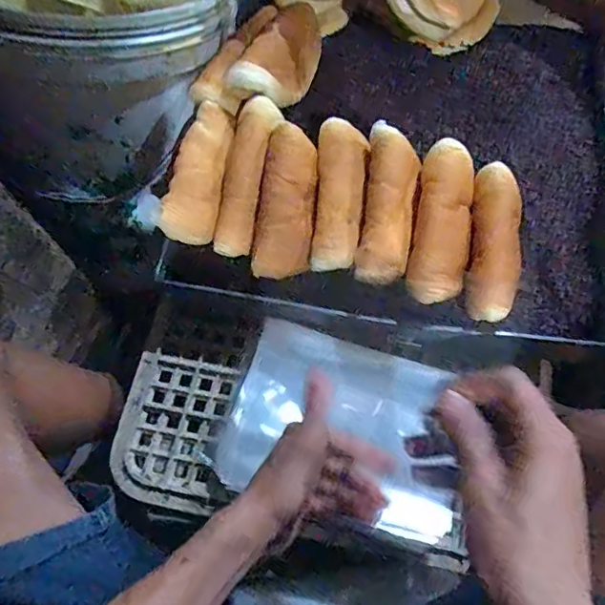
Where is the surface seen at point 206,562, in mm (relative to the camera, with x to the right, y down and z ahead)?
(-59, 161, 331)

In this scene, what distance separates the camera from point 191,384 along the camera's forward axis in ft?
1.82

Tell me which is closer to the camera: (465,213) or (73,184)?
(465,213)

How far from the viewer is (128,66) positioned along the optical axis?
1.633 feet

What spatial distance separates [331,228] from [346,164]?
0.212 ft

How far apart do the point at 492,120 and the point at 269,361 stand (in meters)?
0.38

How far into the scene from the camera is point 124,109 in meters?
0.53

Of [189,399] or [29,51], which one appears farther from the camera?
[189,399]

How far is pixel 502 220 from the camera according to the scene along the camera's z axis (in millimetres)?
489

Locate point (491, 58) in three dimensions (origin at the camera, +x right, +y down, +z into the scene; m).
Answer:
(0.220, -0.283, 0.621)

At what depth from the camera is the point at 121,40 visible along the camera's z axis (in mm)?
484

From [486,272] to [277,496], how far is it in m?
0.28

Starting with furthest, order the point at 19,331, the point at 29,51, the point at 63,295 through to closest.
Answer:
the point at 63,295, the point at 19,331, the point at 29,51

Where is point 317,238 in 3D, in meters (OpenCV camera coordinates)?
(0.014, -0.062, 0.513)

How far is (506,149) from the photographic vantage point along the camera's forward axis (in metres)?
0.62

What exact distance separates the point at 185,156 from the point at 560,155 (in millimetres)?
415

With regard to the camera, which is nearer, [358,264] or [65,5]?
[358,264]

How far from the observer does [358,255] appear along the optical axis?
0.49 m

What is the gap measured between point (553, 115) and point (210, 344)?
18.21 inches

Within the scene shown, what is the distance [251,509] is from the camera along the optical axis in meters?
0.35

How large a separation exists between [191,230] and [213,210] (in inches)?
1.18

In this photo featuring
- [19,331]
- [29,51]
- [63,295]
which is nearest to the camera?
[29,51]

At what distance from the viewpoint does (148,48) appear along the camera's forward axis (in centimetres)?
50.1
